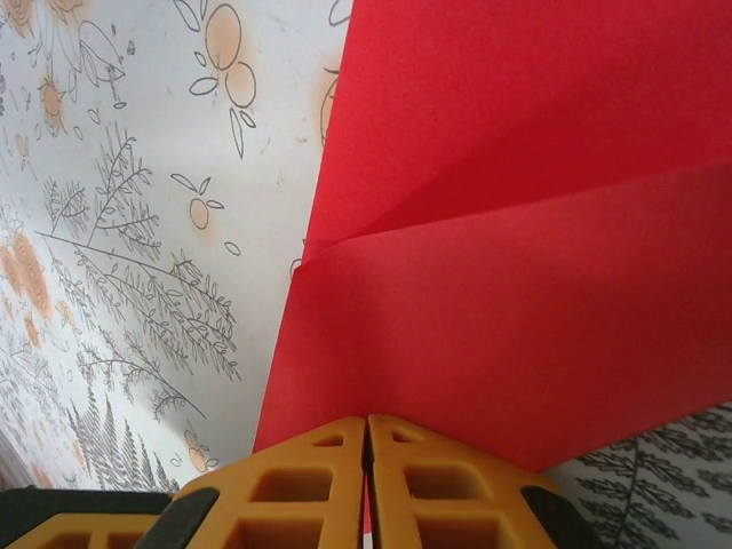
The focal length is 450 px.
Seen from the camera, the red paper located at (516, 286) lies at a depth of 64 mm.
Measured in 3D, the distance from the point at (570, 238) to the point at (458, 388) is 32 mm.
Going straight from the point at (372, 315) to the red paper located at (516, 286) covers 28 mm.
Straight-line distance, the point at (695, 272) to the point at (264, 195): 76 mm.
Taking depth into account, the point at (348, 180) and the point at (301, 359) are 42 mm apart.
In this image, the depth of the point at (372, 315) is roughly 83 mm.
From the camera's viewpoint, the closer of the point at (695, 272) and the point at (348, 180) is the point at (695, 272).
